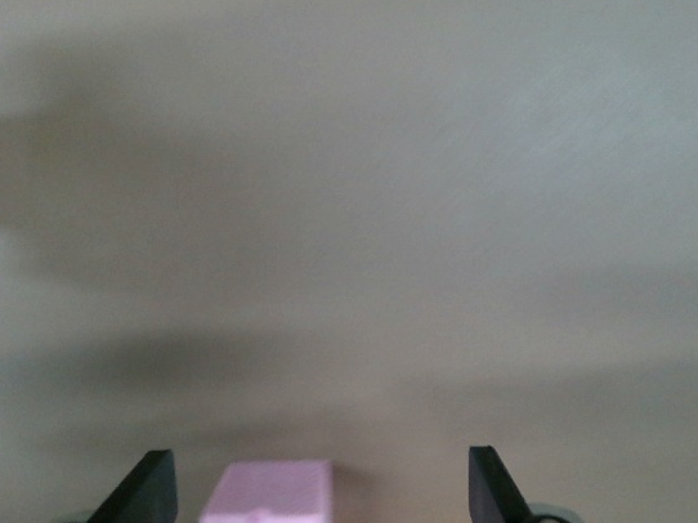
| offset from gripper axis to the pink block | left 0.034 m, down 0.073 m |
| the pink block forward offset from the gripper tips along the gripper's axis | 0.078 m |
